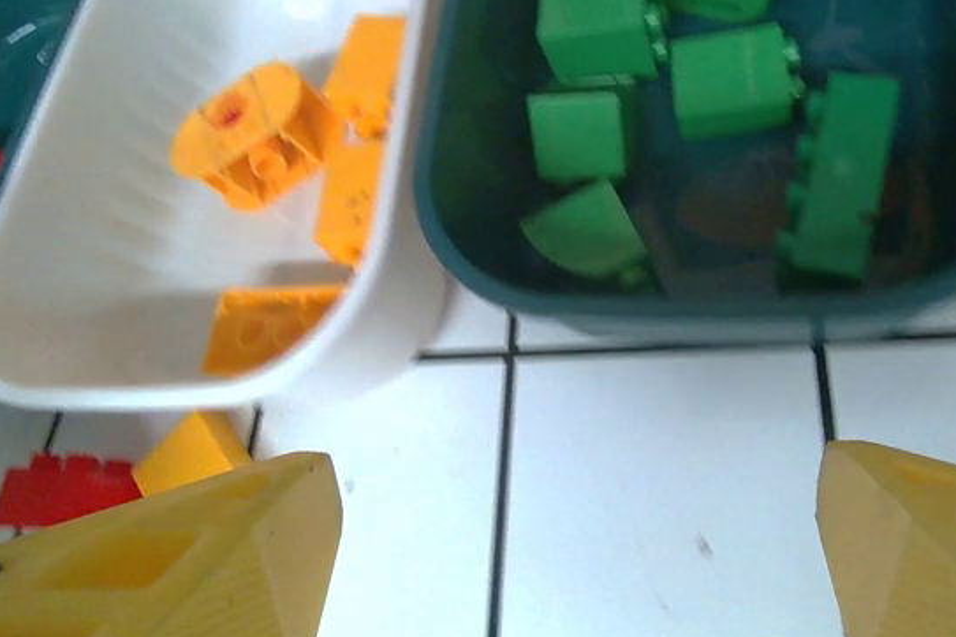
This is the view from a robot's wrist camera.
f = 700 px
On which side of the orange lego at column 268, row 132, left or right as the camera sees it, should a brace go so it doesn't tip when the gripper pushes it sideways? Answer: left
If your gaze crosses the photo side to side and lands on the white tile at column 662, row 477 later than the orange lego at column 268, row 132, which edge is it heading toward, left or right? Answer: right
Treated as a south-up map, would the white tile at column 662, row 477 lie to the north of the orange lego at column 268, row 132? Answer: yes
